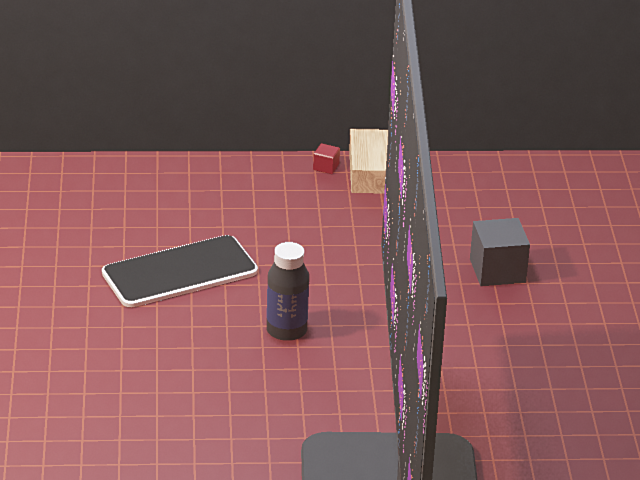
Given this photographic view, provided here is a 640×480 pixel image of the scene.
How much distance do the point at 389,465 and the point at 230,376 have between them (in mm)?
215

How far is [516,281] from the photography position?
2.470 metres

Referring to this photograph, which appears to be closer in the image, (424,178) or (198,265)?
(424,178)

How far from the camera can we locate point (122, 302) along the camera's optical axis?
94.97 inches

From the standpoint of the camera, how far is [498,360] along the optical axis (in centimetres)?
235.9

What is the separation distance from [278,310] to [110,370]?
0.185 m

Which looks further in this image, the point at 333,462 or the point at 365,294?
the point at 365,294

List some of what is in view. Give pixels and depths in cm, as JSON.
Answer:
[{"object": "bottle", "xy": [288, 293], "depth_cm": 233.9}]

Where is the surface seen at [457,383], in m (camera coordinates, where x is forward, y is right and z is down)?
(2.325, 0.141, 0.147)

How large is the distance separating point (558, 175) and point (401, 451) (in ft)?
2.419

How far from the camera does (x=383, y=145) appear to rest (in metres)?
2.632

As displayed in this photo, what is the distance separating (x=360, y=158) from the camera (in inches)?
102.66

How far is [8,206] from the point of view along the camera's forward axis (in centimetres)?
255.9

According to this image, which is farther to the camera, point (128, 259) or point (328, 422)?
point (128, 259)

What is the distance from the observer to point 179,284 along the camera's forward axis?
7.988 feet

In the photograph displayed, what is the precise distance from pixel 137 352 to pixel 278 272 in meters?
0.169

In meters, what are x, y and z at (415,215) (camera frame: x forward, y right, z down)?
(1.878, 0.079, -0.020)

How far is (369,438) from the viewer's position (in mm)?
2234
